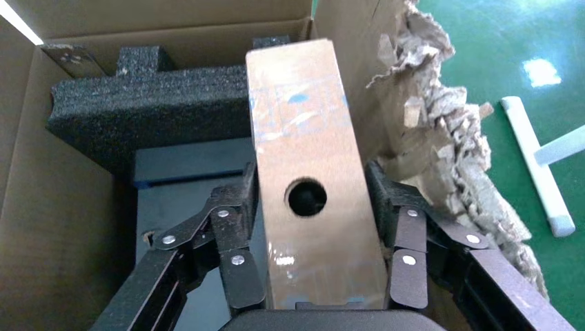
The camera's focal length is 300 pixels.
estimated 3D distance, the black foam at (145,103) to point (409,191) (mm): 270
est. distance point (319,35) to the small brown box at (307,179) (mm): 222
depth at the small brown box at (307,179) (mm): 143
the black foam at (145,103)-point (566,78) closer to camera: black foam at (145,103)
